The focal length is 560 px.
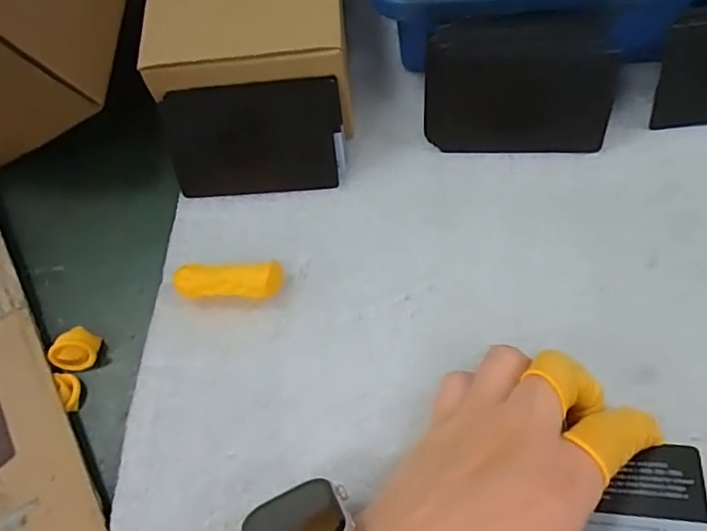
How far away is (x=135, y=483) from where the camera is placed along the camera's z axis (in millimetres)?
240

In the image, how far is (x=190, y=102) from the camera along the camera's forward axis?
0.280m

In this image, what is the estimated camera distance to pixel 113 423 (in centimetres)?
26.0

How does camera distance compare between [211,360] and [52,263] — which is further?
[52,263]

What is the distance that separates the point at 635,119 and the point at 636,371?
0.462ft

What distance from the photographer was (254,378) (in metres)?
0.260

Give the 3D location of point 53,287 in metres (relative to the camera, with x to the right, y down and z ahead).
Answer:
(-0.154, 0.012, 0.290)

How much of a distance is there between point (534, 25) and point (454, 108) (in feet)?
0.177

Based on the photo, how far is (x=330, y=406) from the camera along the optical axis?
25.4 cm

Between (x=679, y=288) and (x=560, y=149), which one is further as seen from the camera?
(x=560, y=149)

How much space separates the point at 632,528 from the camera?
209 millimetres

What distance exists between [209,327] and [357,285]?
0.242 ft

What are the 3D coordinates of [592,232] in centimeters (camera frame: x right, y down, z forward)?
(12.0, -1.6, 28.1)

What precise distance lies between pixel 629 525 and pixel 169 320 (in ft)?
0.694

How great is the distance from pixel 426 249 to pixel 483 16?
4.62 inches

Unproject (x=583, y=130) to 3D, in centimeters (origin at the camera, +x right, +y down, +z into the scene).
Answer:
(12.0, -7.0, 29.3)

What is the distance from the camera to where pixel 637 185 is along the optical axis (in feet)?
0.948

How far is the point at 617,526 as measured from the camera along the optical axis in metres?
0.210

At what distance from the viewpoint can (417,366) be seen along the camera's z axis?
0.850 feet

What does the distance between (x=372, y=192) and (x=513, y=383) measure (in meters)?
0.129
